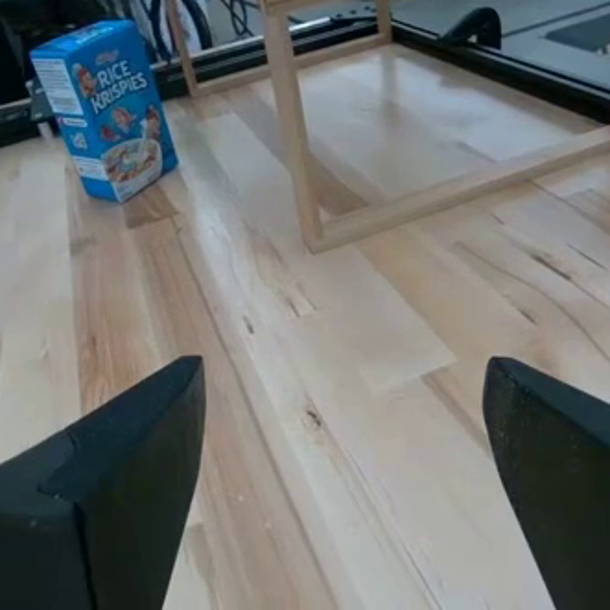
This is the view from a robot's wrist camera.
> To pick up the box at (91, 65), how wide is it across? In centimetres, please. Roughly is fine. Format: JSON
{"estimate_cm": 8}
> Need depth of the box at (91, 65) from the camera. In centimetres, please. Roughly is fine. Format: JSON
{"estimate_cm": 43}
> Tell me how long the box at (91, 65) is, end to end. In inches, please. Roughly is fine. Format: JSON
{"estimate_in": 5}
